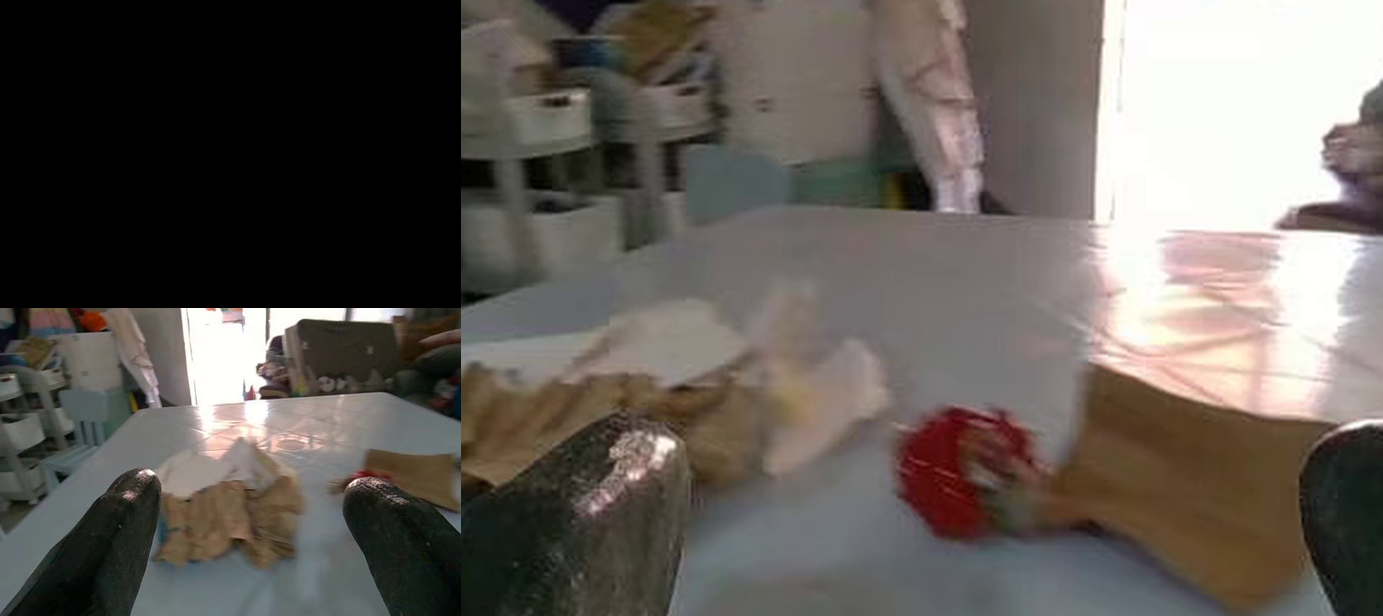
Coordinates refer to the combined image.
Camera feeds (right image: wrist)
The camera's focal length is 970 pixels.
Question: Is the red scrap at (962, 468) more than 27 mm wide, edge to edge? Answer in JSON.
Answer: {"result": true}

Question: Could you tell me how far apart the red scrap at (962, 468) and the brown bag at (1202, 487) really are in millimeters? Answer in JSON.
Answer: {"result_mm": 92}

